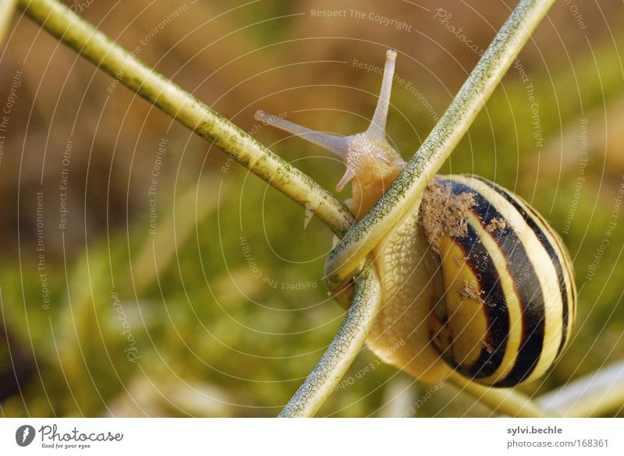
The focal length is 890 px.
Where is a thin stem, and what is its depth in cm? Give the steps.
Position in the image: (338, 348)
Endpoints: (295, 417), (377, 278)
Apparent size = sqrt((377 - 295)^2 + (417 - 278)^2) = 161 px
Actual size: about 1.5 cm
Distance = focal length * actual size / apparent size = 890 * 1.5 / 161 = 8.3 cm
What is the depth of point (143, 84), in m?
0.07
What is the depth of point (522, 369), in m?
0.10
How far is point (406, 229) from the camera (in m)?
0.10
